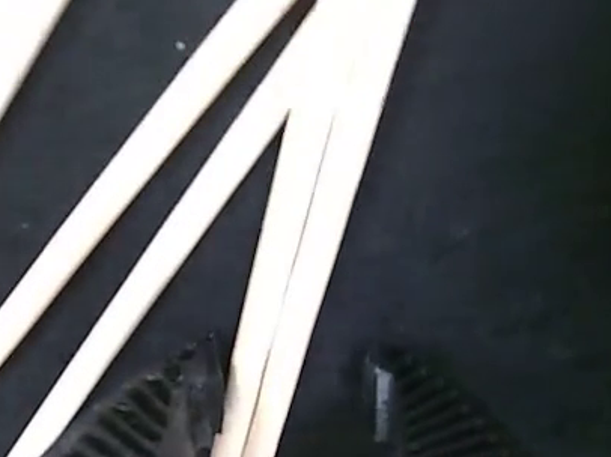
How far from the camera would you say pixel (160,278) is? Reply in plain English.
The distance from the camera to pixel (160,278) comes out to 0.126 m.
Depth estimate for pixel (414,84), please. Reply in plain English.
Measured from the camera, pixel (414,84) is 0.109 m away.
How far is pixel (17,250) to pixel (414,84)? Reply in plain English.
Pixel (414,84) lies at a distance from pixel (17,250) of about 0.077 m.
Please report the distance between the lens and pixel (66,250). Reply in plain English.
From the look of it, pixel (66,250) is 0.124 m from the camera.
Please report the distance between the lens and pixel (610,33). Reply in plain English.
Pixel (610,33) has a depth from the camera of 0.105 m.
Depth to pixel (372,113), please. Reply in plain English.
Relative to the camera, pixel (372,113) sits at a depth of 0.111 m.
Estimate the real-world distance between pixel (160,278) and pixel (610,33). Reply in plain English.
A straight line from pixel (160,278) to pixel (610,33) would be 0.084 m long.
